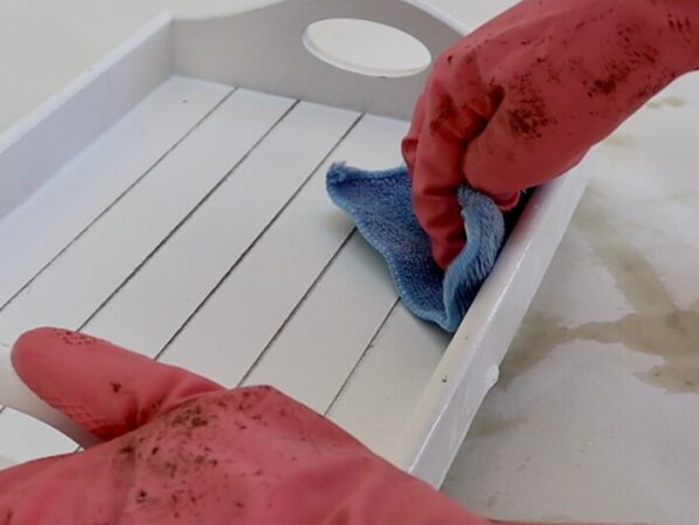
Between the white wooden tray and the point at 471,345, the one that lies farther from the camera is the white wooden tray.
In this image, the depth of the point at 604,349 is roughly 848 millimetres.
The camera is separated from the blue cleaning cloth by 866 millimetres.
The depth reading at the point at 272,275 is 869 millimetres.
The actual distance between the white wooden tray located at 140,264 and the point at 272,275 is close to 61 millimetres.
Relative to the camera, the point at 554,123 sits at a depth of 756 millimetres.
